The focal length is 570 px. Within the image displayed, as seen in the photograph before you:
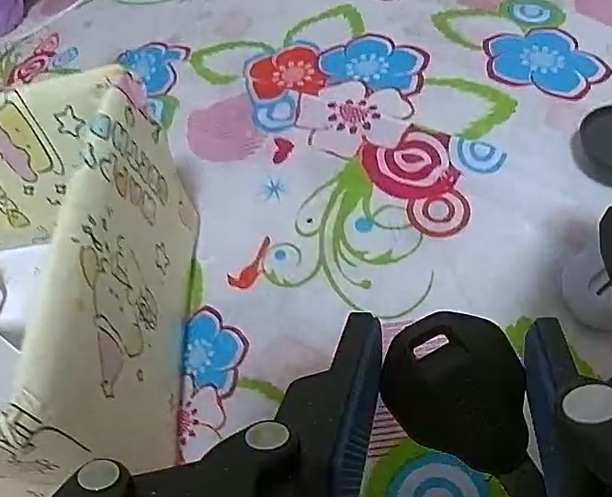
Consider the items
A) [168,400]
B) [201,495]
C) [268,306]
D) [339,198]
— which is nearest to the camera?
[201,495]

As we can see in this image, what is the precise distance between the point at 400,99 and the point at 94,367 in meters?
0.24

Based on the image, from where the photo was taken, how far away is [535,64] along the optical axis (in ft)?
1.06

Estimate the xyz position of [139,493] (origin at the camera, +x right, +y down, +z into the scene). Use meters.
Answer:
(-0.028, 0.038, 0.080)

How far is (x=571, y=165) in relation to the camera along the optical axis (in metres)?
0.27

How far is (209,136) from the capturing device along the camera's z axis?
330mm

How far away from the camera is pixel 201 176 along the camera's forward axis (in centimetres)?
31.1

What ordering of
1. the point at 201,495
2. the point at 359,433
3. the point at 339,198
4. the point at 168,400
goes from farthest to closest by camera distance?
1. the point at 339,198
2. the point at 168,400
3. the point at 359,433
4. the point at 201,495

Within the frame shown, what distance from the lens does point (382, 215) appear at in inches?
10.61

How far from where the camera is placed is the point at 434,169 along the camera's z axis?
280mm

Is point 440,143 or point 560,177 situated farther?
point 440,143

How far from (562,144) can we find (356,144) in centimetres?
11.3

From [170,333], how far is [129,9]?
38.0 cm

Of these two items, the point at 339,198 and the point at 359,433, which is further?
the point at 339,198

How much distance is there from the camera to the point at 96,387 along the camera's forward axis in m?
0.16

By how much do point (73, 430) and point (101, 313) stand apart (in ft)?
0.13

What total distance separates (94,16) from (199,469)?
0.52 meters

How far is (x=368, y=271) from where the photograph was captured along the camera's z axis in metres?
0.25

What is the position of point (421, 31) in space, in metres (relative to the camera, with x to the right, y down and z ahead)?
(0.077, -0.151, 0.367)

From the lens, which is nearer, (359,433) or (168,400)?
(359,433)

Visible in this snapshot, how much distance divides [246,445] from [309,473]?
11 millimetres

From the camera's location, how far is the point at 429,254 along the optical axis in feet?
0.82

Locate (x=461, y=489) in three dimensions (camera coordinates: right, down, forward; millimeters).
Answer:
(51, 87, 183)
